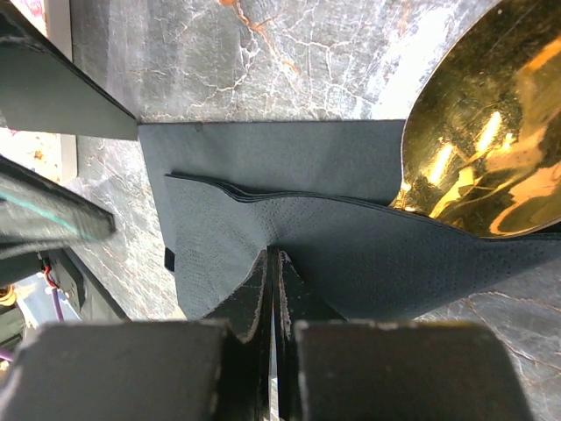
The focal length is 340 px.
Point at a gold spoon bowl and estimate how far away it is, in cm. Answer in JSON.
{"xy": [482, 142], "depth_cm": 8.5}
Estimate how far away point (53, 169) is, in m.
0.28
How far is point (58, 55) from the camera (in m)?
0.16
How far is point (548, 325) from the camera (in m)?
0.09
